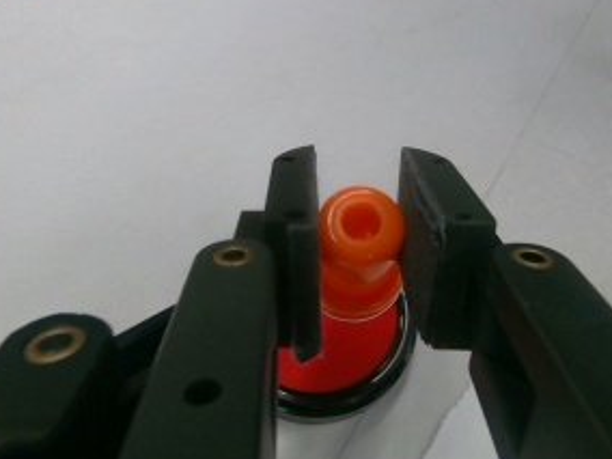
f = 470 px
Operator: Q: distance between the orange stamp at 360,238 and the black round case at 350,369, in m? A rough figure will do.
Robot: 0.06
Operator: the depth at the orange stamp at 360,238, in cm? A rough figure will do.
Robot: 10
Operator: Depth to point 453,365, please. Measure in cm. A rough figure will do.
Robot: 16
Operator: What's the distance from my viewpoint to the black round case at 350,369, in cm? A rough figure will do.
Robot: 15
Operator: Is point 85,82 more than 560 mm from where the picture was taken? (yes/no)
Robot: no
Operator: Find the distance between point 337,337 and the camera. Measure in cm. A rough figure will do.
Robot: 15
